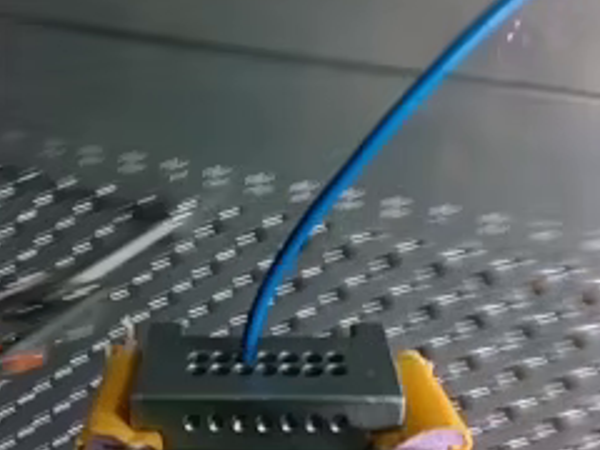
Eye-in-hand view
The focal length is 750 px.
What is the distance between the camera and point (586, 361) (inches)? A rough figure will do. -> 13
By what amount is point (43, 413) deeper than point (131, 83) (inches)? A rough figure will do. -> 2
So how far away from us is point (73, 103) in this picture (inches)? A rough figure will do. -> 13
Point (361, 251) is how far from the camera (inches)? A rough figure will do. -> 13
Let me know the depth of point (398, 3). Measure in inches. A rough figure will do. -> 12
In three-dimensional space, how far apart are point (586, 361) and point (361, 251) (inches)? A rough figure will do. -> 4
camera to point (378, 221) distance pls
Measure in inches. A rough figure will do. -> 13
